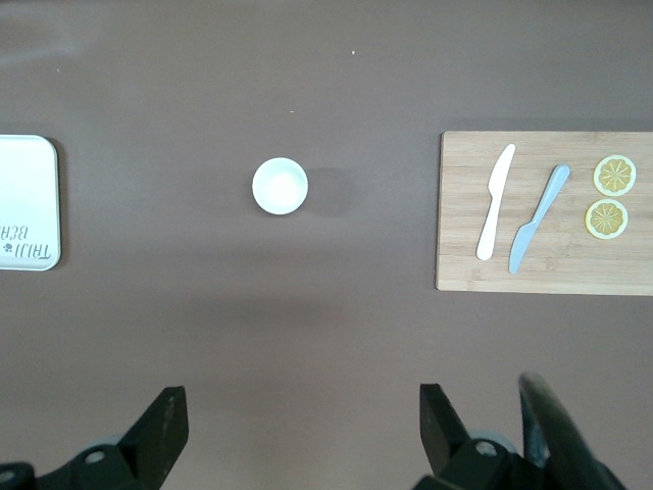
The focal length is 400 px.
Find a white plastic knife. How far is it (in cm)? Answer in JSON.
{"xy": [500, 174], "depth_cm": 57.1}
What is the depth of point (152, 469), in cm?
12.0
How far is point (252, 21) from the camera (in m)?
0.593
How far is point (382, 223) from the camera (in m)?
0.609
